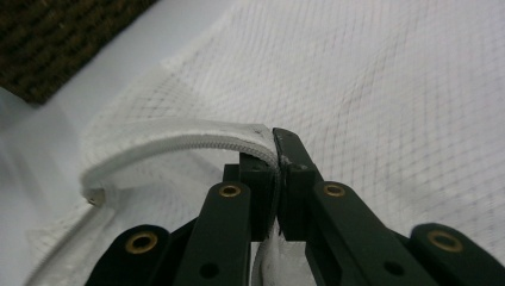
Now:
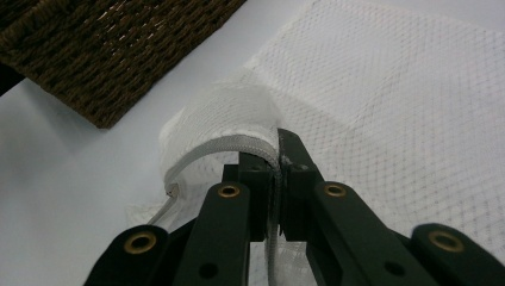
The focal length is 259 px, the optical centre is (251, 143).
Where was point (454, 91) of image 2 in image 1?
[465, 68]
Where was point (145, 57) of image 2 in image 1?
[85, 14]
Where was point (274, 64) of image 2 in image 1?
[246, 30]
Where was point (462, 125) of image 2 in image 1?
[474, 112]
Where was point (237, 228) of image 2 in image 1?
on the gripper
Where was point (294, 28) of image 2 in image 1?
out of view
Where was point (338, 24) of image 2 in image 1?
out of view
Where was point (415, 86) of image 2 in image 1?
[416, 61]
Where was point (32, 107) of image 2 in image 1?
out of view
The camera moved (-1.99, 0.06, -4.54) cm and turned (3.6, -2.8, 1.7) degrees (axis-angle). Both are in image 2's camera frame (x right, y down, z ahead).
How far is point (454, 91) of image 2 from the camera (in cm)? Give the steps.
Match in image 1: (465, 68)
Lens distortion: small
Without the rotation = (465, 68) rotated by (-3.6, 2.8, -1.7) degrees = (481, 76)
Shift in x = 481 - 454 = 27 px
Pixels from centre = 481 - 251 = 230 px
Depth = (focal length × move right - pixels from centre × move ahead) / shift = (259 × (-1.99) - 230 × (-4.54)) / 27 = (-515.41 - (-1044.2)) / 27 = 528.79 / 27 = 19.6 cm
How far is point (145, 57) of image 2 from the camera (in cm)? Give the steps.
Match in image 1: (85, 14)
Lens distortion: small
Without the rotation = (85, 14) rotated by (-3.6, 2.8, -1.7) degrees = (103, 42)
Shift in x = 103 - 145 = -42 px
Pixels from centre = 103 - 251 = -148 px
Depth = (focal length × move right - pixels from centre × move ahead) / shift = (259 × (-1.99) - (-148) × (-4.54)) / (-42) = (-515.41 - 671.92) / (-42) = -1187.33 / (-42) = 28.3 cm
